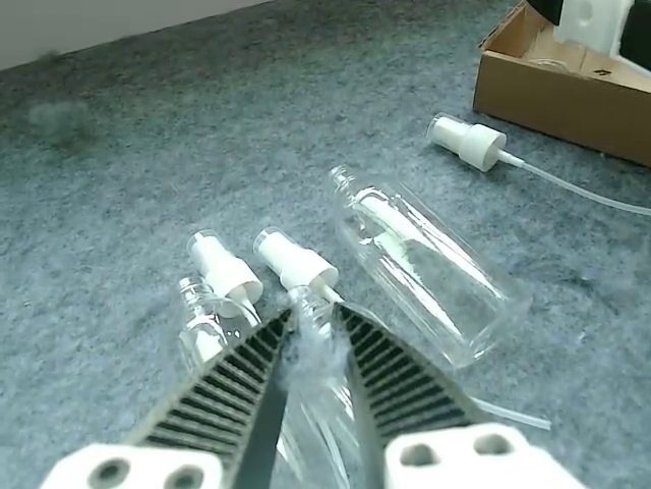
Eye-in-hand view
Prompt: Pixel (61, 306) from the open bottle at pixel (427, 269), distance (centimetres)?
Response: 18.4

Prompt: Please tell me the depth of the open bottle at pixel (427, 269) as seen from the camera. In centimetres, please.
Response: 22.7

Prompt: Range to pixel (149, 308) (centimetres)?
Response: 22.7

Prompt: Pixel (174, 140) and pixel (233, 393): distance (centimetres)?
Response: 24.6

